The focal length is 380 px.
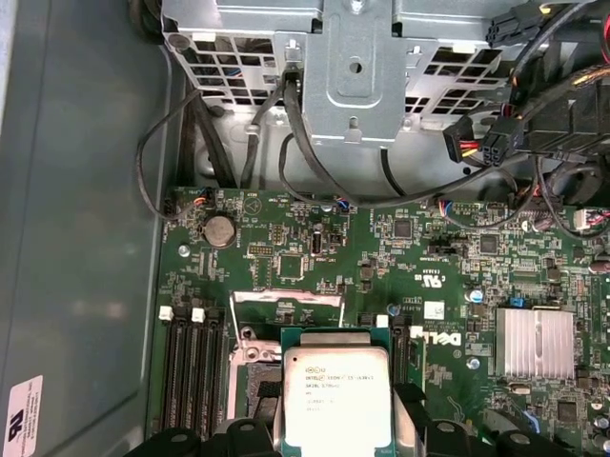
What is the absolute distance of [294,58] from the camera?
203 millimetres

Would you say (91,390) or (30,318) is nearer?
(30,318)

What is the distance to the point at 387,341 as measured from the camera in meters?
0.16

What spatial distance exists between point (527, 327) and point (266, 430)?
203 mm

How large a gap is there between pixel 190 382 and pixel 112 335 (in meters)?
0.07

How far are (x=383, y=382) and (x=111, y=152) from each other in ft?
0.55

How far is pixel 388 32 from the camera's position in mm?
181

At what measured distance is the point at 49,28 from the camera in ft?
0.47

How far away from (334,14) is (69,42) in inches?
4.66

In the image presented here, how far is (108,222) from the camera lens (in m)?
0.19

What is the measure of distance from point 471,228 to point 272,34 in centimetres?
17.1

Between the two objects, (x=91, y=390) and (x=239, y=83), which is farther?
(x=239, y=83)

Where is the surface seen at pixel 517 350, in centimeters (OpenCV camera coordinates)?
(13.4, 7.4, 23.7)

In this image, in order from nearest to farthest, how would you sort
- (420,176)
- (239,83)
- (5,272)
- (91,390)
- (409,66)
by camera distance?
1. (5,272)
2. (91,390)
3. (409,66)
4. (239,83)
5. (420,176)

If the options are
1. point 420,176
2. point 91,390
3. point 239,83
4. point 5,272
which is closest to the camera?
point 5,272

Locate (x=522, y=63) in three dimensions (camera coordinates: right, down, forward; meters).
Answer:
(0.105, -0.083, 0.180)

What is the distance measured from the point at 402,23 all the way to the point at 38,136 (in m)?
0.17

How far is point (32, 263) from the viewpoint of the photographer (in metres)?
0.14

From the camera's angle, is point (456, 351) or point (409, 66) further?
point (456, 351)

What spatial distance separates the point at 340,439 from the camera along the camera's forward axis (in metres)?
0.14

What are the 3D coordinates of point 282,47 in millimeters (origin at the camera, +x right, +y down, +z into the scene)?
(-12, -97, 195)

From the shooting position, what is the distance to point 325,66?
0.18 meters

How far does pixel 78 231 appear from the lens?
0.17 m
